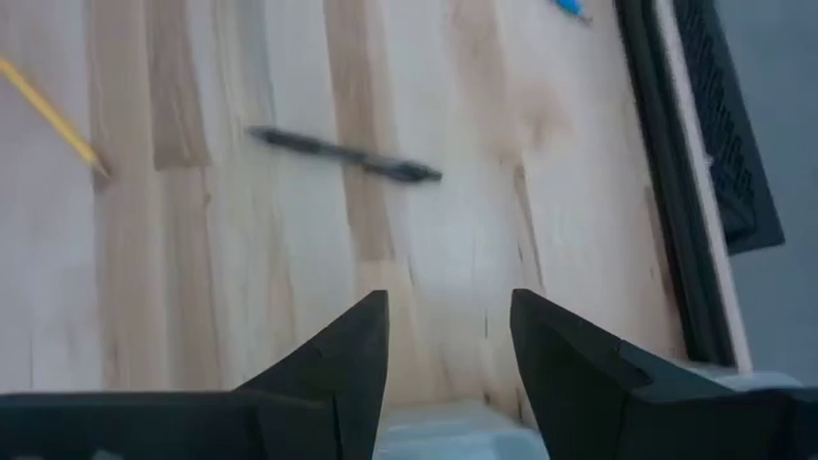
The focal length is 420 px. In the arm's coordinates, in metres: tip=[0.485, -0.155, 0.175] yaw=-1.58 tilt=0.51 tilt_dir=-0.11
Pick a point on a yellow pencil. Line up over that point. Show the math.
Yellow pencil: at (30, 91)
Spot straight below the gripper: (411, 297)
Offset right in the picture ~ -0.271 m
Offset up in the picture ~ 0.145 m
Picture right, in the arm's axes = (cos(yaw), sin(yaw)) = (cos(-1.58), sin(-1.58)) = (-0.009, -1.000)
Picture up, in the arm's axes = (-sin(yaw), cos(yaw)) = (1.000, -0.009)
Move = offset right * picture right + offset up * picture up = -0.271 * (-0.009, -1.000) + 0.145 * (1.000, -0.009) = (0.147, 0.270) m
Target = tip + move = (0.485, -0.155) + (0.147, 0.270) = (0.632, 0.115) m
Length of the move = sqrt(0.147**2 + 0.270**2) = 0.307 m
Lined up already (within 0.02 m)? 0.307 >= 0.02, so no
